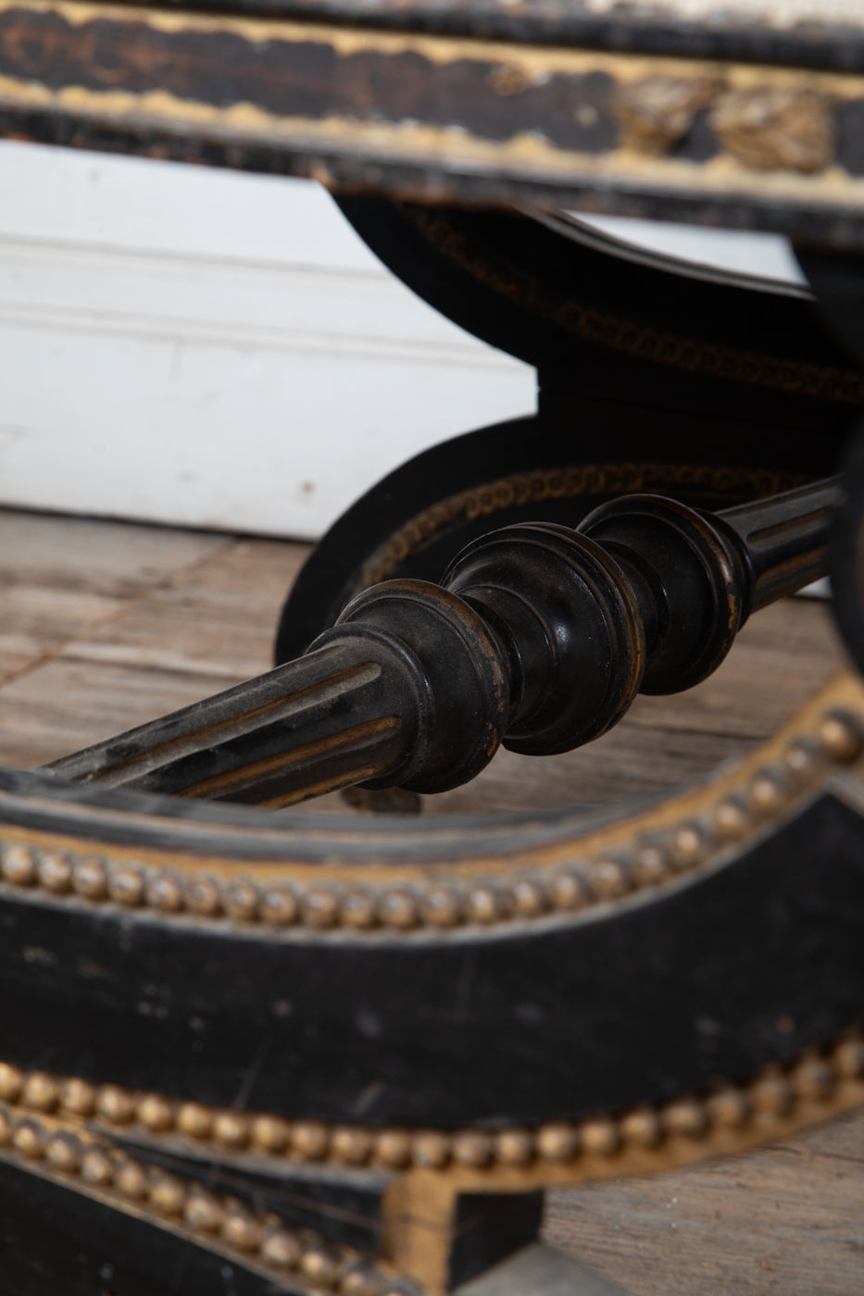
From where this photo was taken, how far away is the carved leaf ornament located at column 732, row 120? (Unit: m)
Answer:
0.531
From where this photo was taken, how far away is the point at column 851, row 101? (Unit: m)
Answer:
0.525
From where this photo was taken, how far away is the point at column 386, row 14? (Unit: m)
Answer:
0.542
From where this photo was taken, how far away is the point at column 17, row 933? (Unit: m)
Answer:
0.613
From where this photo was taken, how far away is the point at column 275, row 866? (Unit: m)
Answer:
0.589
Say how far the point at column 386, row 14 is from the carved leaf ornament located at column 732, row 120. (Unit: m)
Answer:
0.093
